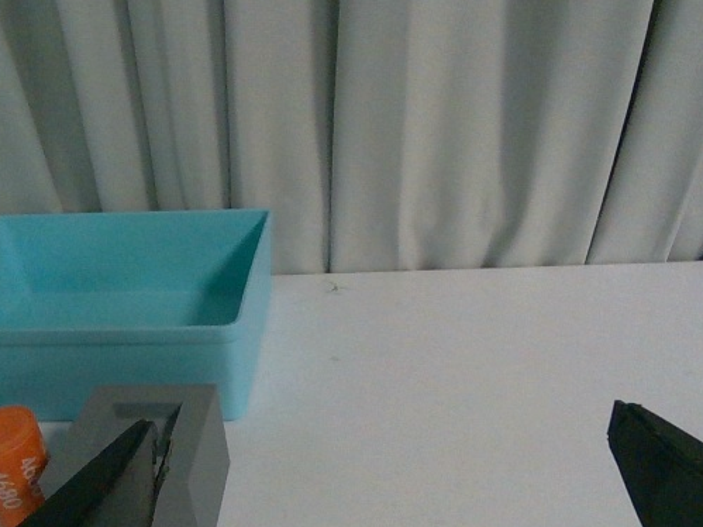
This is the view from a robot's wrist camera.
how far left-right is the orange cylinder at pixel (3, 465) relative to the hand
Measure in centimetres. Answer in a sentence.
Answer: The TCP must translate sideways to align with the orange cylinder at pixel (3, 465), by 20.8 cm to the left.
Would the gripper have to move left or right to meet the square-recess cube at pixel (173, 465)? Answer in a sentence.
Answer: To center on the square-recess cube at pixel (173, 465), the arm must translate left.
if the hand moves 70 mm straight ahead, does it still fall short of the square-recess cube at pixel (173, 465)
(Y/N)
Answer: Y.
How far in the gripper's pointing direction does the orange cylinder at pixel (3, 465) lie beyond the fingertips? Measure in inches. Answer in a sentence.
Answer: The remaining forward travel before the fingers are even with the orange cylinder at pixel (3, 465) is 7.0 in.
